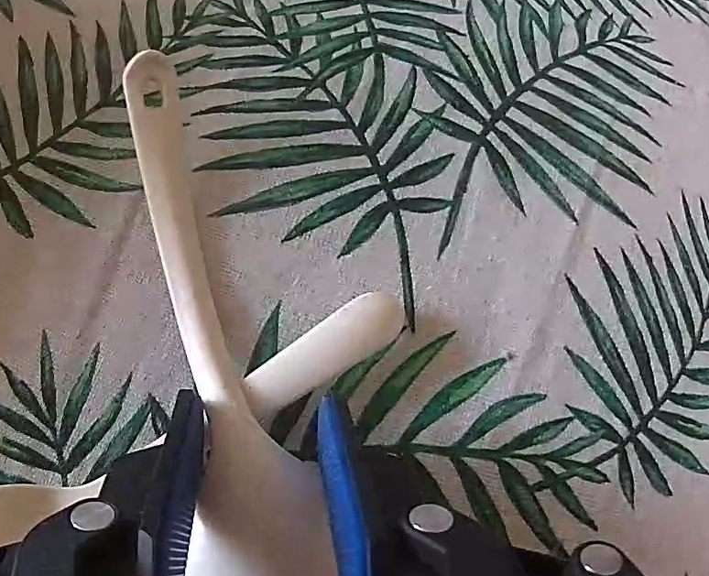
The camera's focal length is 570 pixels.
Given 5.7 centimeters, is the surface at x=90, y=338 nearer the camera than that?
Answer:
No.
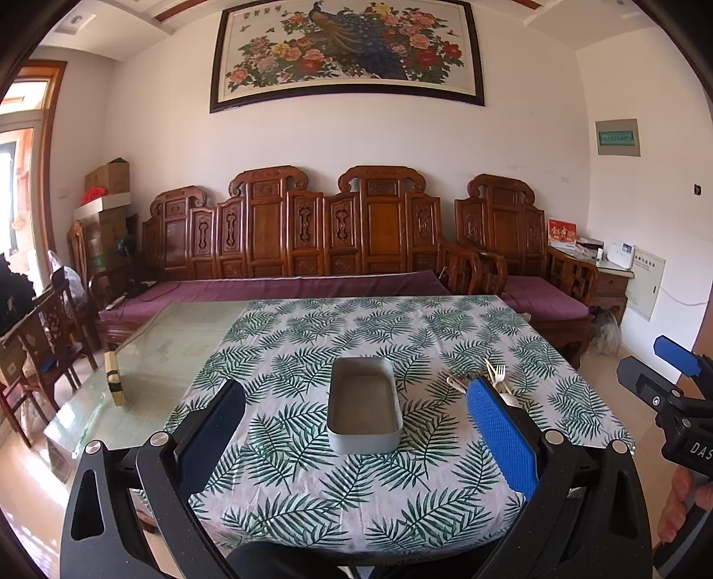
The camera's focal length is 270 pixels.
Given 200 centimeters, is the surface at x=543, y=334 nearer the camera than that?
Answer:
Yes.
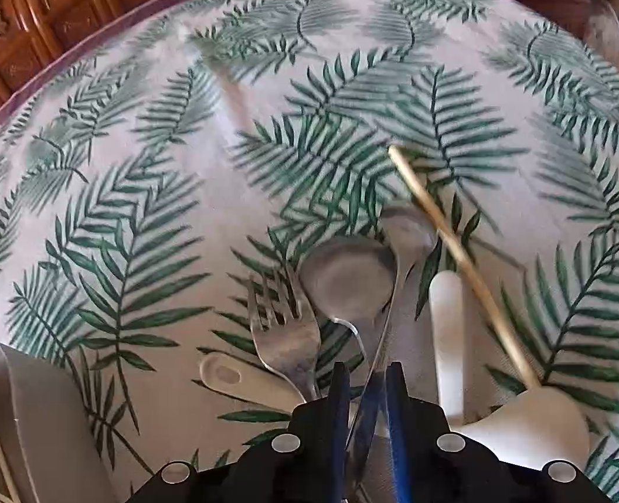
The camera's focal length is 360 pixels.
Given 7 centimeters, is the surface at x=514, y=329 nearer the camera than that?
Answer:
No.
